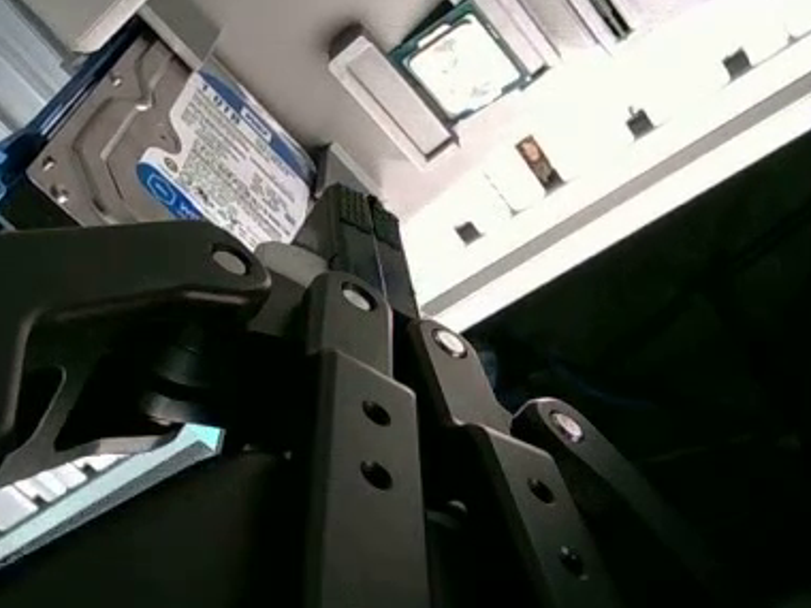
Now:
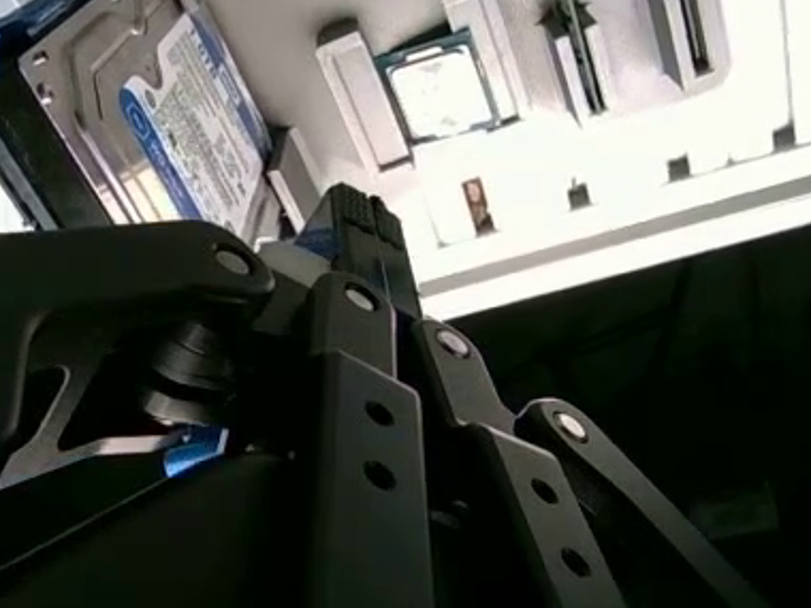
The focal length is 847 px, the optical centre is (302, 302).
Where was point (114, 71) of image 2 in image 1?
[127, 150]
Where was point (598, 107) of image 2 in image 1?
[622, 31]
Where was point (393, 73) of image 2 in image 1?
[411, 62]
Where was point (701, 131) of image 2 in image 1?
[746, 18]
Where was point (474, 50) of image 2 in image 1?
[481, 15]
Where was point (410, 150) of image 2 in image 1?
[451, 130]
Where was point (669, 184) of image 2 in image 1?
[731, 82]
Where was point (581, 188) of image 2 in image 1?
[640, 115]
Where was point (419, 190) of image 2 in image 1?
[475, 166]
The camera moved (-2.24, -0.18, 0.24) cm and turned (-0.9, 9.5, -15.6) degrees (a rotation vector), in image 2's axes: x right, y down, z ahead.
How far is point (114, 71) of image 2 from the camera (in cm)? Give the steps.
Same point in image 1: (127, 150)
Lens distortion: small
With the camera's turn undone = (127, 150) rotated by (0.9, -9.5, 15.6) degrees = (28, 66)
Disparity in x = 28 - 114 = -86 px
Pixels from centre = 28 - 302 = -274 px
Depth = (focal length * move right - pixels from centre * move ahead) / disparity = (847 * (-2.24) - (-274) * 0.24) / (-86) = (-1897.28 - (-65.76)) / (-86) = -1831.52 / (-86) = 21.3 cm
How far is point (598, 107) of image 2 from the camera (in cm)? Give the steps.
Same point in image 1: (622, 31)
Lens distortion: small
With the camera's turn undone = (622, 31) rotated by (0.9, -9.5, 15.6) degrees = (531, 104)
Disparity in x = 531 - 598 = -67 px
Pixels from centre = 531 - 302 = 229 px
Depth = (focal length * move right - pixels from centre * move ahead) / disparity = (847 * (-2.24) - 229 * 0.24) / (-67) = (-1897.28 - 54.96) / (-67) = -1952.24 / (-67) = 29.1 cm
